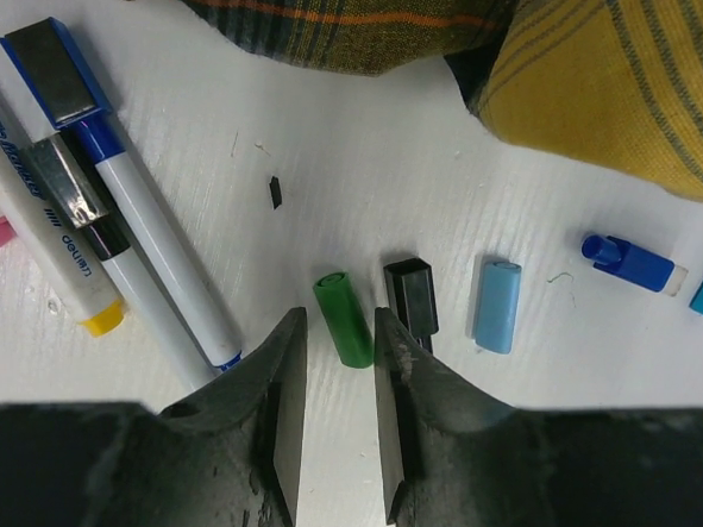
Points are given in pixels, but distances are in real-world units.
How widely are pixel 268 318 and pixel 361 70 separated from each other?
79 millimetres

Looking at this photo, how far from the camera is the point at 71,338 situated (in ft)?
0.447

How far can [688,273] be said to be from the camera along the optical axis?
183 mm

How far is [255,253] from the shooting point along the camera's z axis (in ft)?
0.467

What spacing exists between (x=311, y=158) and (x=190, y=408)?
0.278 ft

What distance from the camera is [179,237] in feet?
0.446

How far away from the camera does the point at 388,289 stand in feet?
0.503

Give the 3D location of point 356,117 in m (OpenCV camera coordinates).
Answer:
(0.001, -0.044, 0.138)

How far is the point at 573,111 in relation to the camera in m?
0.075

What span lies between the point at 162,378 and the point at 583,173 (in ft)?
0.514

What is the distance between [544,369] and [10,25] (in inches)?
7.86

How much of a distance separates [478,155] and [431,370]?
83mm

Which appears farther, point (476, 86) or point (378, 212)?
point (378, 212)

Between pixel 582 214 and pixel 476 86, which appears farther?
pixel 582 214

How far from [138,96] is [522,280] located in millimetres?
136

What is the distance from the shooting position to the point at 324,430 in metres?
0.165

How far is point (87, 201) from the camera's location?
0.117 meters

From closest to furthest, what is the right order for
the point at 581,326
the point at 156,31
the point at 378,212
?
1. the point at 156,31
2. the point at 378,212
3. the point at 581,326

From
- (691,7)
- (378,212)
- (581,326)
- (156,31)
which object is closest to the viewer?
(691,7)

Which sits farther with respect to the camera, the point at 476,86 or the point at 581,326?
the point at 581,326

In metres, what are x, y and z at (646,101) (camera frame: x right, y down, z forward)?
(0.042, -0.023, 0.066)

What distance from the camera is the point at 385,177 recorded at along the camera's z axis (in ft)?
0.476

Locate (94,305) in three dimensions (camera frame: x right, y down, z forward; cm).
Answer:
(-7.1, 1.1, 12.6)
